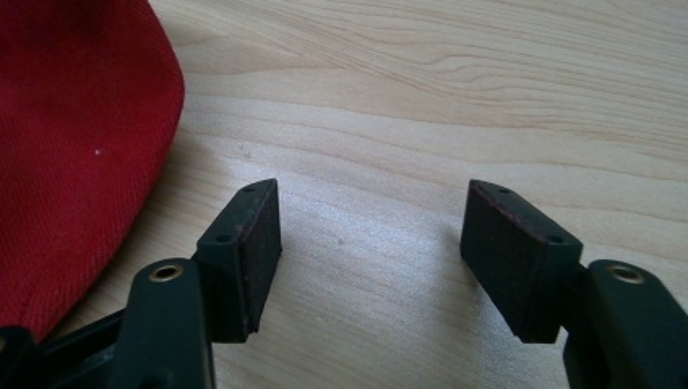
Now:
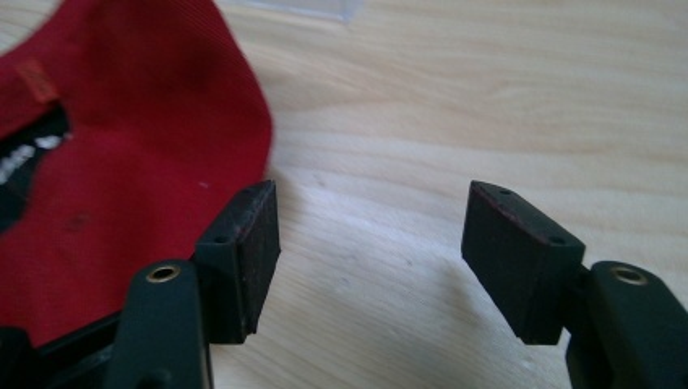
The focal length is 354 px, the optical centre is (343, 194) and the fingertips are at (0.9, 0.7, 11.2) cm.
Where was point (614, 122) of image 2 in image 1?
[553, 98]
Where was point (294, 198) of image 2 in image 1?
[214, 171]
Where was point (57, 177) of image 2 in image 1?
out of view
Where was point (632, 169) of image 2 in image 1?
[568, 144]
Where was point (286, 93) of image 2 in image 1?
[211, 54]
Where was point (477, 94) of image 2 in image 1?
[420, 65]
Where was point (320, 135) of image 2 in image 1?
[247, 102]
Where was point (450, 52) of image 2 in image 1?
[393, 20]
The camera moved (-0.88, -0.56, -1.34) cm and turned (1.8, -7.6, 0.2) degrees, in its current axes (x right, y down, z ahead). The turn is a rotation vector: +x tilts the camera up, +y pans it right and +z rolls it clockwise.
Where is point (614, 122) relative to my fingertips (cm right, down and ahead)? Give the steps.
Match in image 1: (553, 98)
Lens distortion: small
Corrected for the turn = (553, 98) rotated by (-1.8, 7.6, -0.2) degrees = (620, 100)
Parallax in y = 100 - 122 = -22 px
Pixels from centre = 100 - 194 = -94 px
Depth = (focal length · move down - pixels from centre · move ahead) / parallax = (354 · (-0.56) - (-94) · (-1.34)) / (-22) = (-198.24 - 125.96) / (-22) = -324.2 / (-22) = 14.7 cm
Right of the camera = (x - centre x) · depth / focal length = (614 - 343) · 14.7 / 354 = 11.3 cm
Down from the camera = (y - centre y) · depth / focal length = (122 - 194) · 14.7 / 354 = -3.0 cm
Offset = (right, down, depth) - fingertips = (11.3, -3.0, 14.7) - (0.9, 0.7, 11.2) = (10.4, -3.7, 3.5) cm
Is that point where the fingertips would close? no
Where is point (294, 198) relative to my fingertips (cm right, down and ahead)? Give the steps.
Match in image 1: (214, 171)
Lens distortion: small
Corrected for the turn = (214, 171) rotated by (-1.8, 7.6, -0.2) degrees = (265, 183)
Parallax in x = 265 - 294 = -29 px
Pixels from centre = 265 - 343 = -78 px
Depth = (focal length · move right - pixels from centre · move ahead) / parallax = (354 · (-0.88) - (-78) · (-1.34)) / (-29) = (-311.52 - 104.52) / (-29) = -416.04 / (-29) = 14.3 cm
Right of the camera = (x - centre x) · depth / focal length = (294 - 343) · 14.3 / 354 = -2.0 cm
Down from the camera = (y - centre y) · depth / focal length = (198 - 194) · 14.3 / 354 = 0.2 cm
Offset = (right, down, depth) - fingertips = (-2.0, 0.2, 14.3) - (0.9, 0.7, 11.2) = (-2.9, -0.5, 3.1) cm
Is that point where the fingertips would close? no
